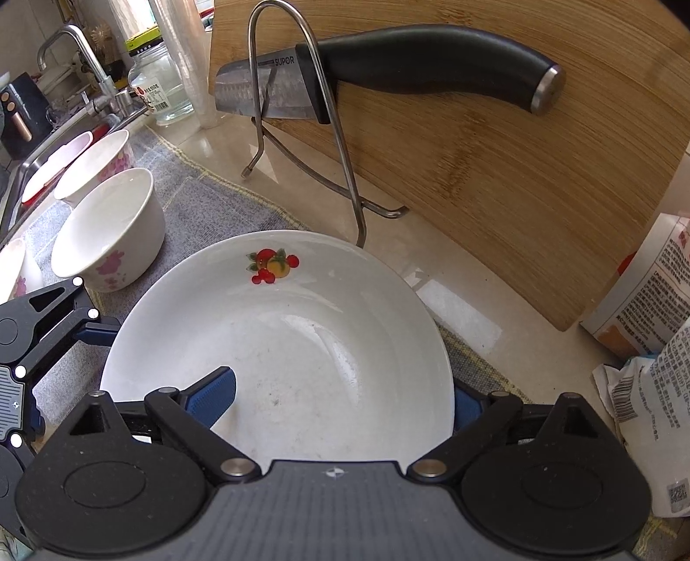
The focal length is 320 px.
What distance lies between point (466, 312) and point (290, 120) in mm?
157

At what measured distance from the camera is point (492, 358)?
154mm

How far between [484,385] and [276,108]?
206 mm

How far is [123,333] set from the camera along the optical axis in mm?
152

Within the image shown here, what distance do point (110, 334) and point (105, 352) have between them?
4.6cm

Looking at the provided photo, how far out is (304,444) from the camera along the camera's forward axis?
0.447 ft

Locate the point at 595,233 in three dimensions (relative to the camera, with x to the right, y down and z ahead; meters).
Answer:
(0.084, -0.017, 0.085)

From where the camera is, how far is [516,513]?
0.04m

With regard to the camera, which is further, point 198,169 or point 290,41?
point 198,169

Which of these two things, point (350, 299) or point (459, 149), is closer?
point (459, 149)

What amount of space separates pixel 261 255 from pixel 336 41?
0.12m

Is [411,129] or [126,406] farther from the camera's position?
[411,129]

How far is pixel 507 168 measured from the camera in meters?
0.10

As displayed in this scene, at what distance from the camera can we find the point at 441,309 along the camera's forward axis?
6.82 inches

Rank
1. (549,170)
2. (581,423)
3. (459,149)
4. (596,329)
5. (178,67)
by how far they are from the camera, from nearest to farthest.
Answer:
(581,423) → (549,170) → (459,149) → (596,329) → (178,67)

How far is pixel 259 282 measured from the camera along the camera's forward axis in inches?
7.16

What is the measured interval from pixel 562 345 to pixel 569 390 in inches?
1.05

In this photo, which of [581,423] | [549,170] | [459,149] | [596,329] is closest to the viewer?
[581,423]

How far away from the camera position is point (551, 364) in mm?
147

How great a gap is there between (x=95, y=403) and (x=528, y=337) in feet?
0.64

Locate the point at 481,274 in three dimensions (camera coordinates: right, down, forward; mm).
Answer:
(82, -4, 183)

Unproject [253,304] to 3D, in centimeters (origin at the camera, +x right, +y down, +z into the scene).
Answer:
(-5.2, 1.3, 18.0)

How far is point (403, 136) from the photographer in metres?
0.13
